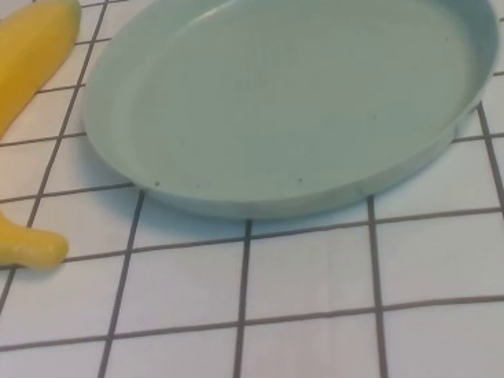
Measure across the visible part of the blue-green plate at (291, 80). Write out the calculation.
True size ≈ 19.4 cm
Edges: (88, 134), (498, 31)
Size in the image = sqrt((498 - 88)^2 + (134 - 31)^2) = 423 px
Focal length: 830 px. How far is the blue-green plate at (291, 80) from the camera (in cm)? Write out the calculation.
Distance from the camera = focal length * true size / size in the image = 830 * 19.4 / 423 = 38.1 cm
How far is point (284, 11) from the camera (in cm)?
45.6
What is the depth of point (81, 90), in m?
0.445
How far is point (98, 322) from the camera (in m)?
0.322
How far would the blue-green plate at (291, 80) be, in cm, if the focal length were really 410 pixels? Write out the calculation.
Distance from the camera = focal length * true size / size in the image = 410 * 19.4 / 423 = 18.8 cm
